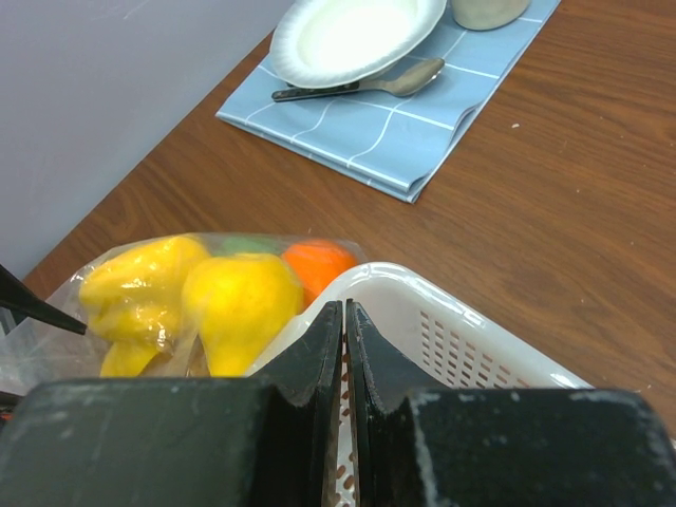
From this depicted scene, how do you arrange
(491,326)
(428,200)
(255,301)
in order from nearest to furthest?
(491,326) < (255,301) < (428,200)

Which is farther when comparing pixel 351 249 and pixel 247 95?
pixel 247 95

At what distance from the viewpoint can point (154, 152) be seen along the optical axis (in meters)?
0.557

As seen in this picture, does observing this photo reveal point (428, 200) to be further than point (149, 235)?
No

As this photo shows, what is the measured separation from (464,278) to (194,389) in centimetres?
32.0

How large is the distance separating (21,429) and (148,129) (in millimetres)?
620

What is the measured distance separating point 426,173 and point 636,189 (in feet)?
0.544

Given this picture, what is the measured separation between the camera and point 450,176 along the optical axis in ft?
1.247

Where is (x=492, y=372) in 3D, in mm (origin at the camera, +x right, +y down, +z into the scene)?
(80, 61, 227)

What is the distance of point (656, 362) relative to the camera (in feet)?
0.874

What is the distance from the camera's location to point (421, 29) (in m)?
0.419

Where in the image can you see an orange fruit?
[318, 265]

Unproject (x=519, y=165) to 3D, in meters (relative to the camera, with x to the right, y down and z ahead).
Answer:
(0.151, -0.083, 0.361)

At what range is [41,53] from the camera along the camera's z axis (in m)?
0.454

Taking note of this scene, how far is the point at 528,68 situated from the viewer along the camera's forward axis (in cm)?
40.2

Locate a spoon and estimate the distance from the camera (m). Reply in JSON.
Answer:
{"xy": [359, 87], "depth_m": 0.457}

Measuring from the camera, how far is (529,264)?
321mm

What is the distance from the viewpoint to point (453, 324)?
0.222 m

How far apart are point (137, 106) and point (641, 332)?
0.603 m
